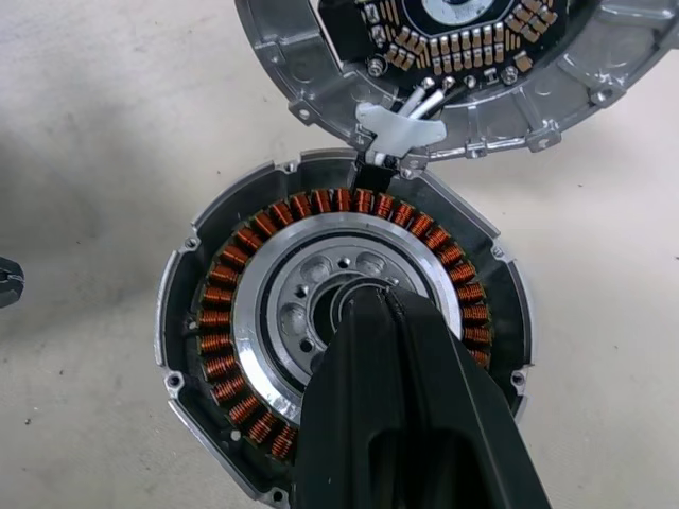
### If you measured from the camera, would the spot at 205,35 or the spot at 30,415 be closer?
the spot at 30,415

### If you measured from the camera, would the spot at 649,63 or the spot at 336,194 be closer?
the spot at 649,63

### If you measured from the camera, would the spot at 657,391 or the spot at 534,133 be closer?
the spot at 534,133

### Distance of the spot at 517,322 from the lens? [mm] Roughly is fine.
about 109 mm

### Taking depth into account, what's the distance between the spot at 657,391 and the spot at 336,194? [mm] Roughly is fine.
about 120 mm

